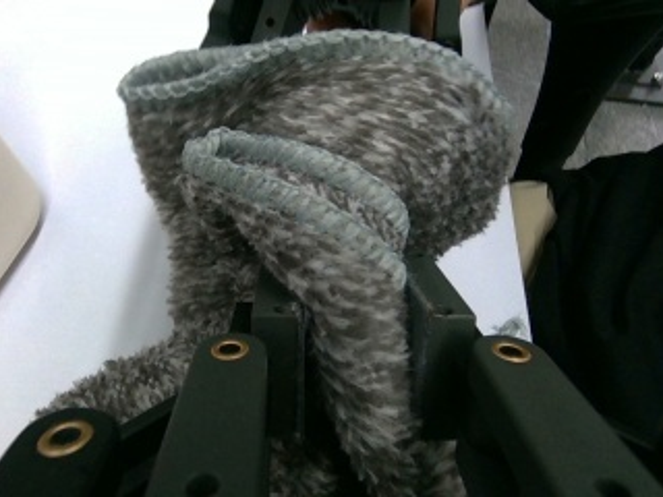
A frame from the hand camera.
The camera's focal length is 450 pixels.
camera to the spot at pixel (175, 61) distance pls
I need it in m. The depth is 0.090 m.
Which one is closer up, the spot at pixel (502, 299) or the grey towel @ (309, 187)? The grey towel @ (309, 187) is closer.
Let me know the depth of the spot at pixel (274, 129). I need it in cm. Looks like 9.1 cm.
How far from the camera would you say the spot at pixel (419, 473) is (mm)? The camera is 80 mm from the spot at pixel (419, 473).
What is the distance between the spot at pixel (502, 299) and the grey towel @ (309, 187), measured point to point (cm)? ~21.0 cm
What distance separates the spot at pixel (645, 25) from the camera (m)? Estimated at 0.395 m.
